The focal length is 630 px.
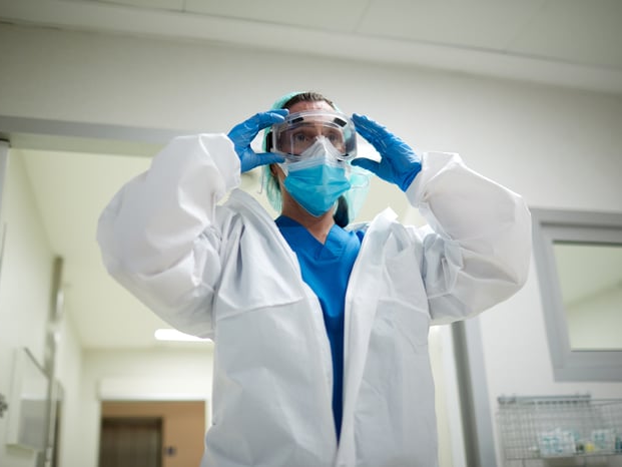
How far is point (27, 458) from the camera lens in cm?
352

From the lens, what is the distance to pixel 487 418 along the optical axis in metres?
2.20

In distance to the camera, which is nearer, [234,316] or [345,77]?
[234,316]

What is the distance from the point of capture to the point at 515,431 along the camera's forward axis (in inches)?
86.5

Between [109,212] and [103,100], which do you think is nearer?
[109,212]

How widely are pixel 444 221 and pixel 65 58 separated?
1622 millimetres

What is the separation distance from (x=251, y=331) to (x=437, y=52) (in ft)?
5.82

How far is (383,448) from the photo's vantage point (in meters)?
1.17

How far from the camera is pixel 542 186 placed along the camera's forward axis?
8.58 feet

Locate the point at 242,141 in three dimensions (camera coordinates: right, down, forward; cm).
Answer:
(-15, -21, 142)

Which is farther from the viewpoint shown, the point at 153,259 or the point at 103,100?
the point at 103,100

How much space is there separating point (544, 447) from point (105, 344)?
5.54 metres

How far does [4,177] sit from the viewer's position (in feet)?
7.08

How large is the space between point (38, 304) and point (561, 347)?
2999 mm

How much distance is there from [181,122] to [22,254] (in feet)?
4.78

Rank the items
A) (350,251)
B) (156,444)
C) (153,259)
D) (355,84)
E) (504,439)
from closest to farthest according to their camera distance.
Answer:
1. (153,259)
2. (350,251)
3. (504,439)
4. (355,84)
5. (156,444)

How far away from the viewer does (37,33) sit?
2.32m

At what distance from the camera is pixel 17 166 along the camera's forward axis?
10.2 feet

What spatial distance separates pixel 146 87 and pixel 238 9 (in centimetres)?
45

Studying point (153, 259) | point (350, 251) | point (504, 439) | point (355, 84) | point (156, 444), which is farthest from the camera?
point (156, 444)

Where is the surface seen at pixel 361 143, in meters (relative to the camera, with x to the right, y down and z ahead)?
(0.19, -0.35, 2.44)

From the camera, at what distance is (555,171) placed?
2655 millimetres

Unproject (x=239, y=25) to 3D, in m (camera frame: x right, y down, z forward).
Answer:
(-0.27, -0.79, 2.40)
